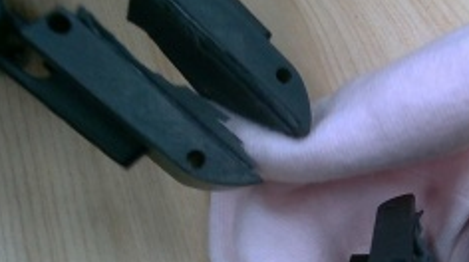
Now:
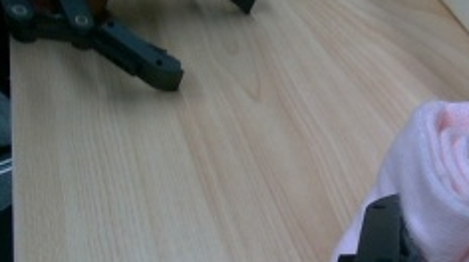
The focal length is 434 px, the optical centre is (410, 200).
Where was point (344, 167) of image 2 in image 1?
[354, 52]
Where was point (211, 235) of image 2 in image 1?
hidden
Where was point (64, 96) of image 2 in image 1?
out of view
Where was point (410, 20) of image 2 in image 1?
out of view
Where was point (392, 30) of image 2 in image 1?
out of view
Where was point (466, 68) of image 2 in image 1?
out of view
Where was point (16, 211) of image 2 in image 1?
out of view
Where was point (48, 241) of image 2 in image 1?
out of view
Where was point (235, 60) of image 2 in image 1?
out of view
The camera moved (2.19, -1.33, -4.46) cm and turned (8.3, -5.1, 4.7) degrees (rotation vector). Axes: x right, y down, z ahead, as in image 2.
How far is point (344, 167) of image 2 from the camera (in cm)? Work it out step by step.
Match in image 1: (354, 52)
Lens distortion: small
Corrected for the turn = (354, 52) rotated by (-8.3, 5.1, -4.7) degrees = (385, 123)
Disparity in y = 123 − 167 = -44 px
Pixels from centre = 123 − 200 = -77 px
Depth = (focal length × move down − pixels from centre × move ahead) ÷ disparity = (434 × (-1.33) − (-77) × (-4.46)) ÷ (-44) = (-577.22 − 343.42) ÷ (-44) = -920.64 ÷ (-44) = 20.9 cm
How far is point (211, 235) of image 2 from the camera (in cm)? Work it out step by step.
Match in image 1: hidden, so can't triangulate
Depth by eye ≈ 18.9 cm
